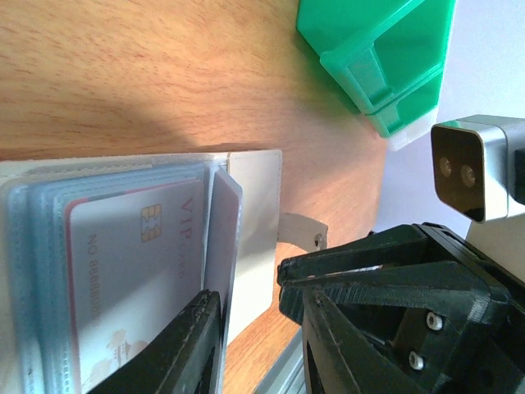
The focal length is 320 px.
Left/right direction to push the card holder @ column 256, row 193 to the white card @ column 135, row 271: left.
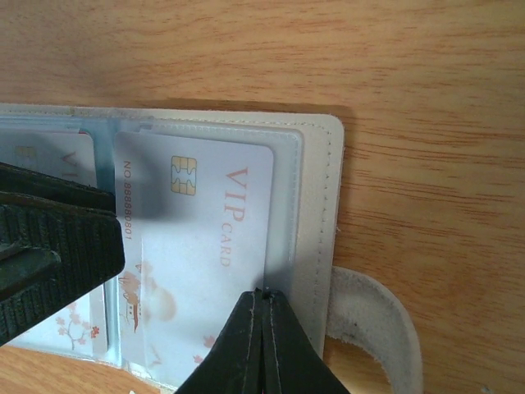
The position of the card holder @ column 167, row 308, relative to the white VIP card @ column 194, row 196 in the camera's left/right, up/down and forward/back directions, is 1.1 centimeters to the left, 3.7 centimeters down and 1.1 centimeters forward.
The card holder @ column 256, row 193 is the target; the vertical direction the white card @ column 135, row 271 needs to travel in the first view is up.
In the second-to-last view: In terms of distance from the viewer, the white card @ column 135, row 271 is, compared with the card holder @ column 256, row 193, closer.
